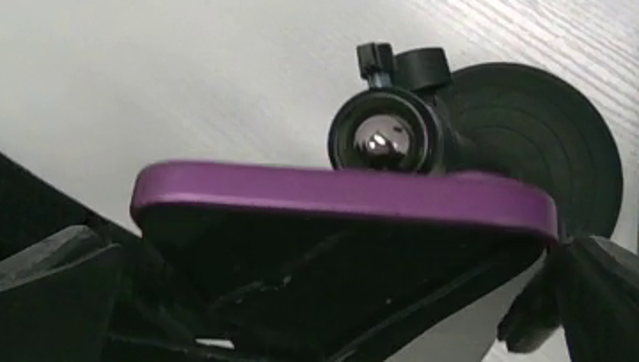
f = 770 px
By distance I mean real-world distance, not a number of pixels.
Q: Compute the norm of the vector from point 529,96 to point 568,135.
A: Just about 2.5 centimetres.
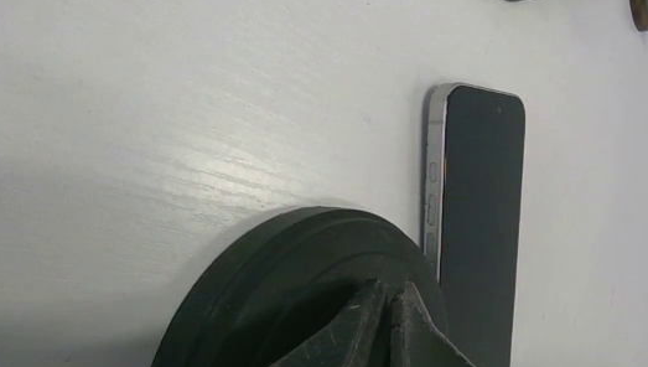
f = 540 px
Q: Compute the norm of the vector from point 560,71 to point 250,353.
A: Just about 24.0 centimetres.
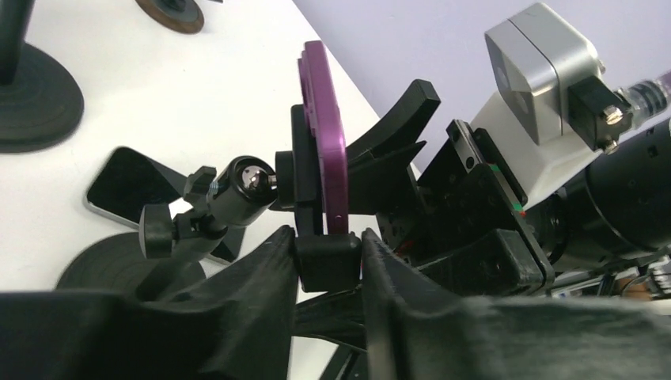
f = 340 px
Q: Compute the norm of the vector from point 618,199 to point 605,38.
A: Just about 61.0 centimetres.
